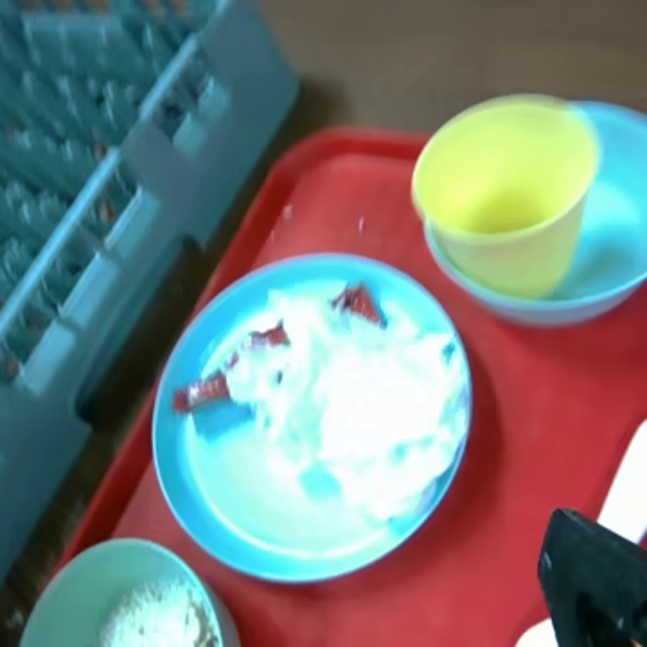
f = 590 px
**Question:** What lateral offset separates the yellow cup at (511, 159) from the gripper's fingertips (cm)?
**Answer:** 11.9 right

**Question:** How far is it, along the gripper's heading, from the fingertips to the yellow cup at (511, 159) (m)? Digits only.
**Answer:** 0.215

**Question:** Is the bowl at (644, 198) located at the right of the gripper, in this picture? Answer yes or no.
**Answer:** yes

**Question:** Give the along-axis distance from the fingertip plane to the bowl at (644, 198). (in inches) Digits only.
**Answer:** 8.7

